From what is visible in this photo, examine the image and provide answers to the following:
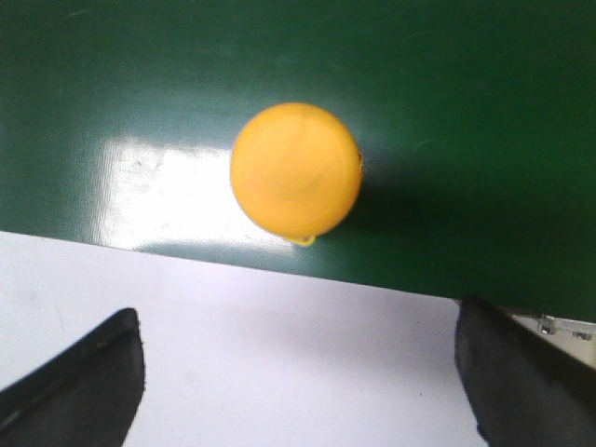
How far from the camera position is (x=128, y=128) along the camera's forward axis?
0.689 feet

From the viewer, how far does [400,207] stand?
19.8 cm

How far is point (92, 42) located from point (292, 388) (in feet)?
0.71

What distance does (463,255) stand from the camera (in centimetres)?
19.6

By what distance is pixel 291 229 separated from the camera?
107 mm

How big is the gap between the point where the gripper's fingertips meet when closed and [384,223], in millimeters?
94

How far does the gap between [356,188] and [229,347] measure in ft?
0.67

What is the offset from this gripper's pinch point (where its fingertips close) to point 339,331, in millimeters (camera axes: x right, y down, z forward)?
(23, 38, 157)

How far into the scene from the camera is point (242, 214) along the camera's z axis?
0.21 metres

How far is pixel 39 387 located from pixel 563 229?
0.19 m

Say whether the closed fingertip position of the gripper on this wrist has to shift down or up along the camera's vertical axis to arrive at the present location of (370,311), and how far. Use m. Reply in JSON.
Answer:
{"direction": "down", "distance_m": 0.026}

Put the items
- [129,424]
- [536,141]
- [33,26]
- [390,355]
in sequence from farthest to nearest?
[390,355] > [33,26] > [536,141] > [129,424]

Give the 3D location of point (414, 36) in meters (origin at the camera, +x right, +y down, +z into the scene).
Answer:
(0.051, -0.075, 0.196)

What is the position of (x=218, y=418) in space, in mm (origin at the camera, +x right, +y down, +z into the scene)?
(-47, 126, 283)

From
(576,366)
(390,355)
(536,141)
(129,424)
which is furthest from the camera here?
(390,355)

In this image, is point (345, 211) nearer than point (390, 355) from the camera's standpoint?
Yes

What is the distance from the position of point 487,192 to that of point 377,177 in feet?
0.15

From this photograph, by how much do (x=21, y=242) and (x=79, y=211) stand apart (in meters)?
0.11

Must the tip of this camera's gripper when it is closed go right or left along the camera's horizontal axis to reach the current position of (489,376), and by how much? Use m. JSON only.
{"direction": "right", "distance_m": 0.038}

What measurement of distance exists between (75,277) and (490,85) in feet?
0.84

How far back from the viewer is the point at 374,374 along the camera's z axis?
0.892 feet

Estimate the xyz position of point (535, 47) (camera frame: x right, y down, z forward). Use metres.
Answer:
(0.099, -0.068, 0.191)

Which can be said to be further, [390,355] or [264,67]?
[390,355]

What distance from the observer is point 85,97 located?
21.2 centimetres

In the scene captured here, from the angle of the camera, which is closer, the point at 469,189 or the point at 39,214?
the point at 469,189

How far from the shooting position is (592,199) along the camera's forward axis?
19.0 centimetres

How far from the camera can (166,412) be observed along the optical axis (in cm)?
28.6
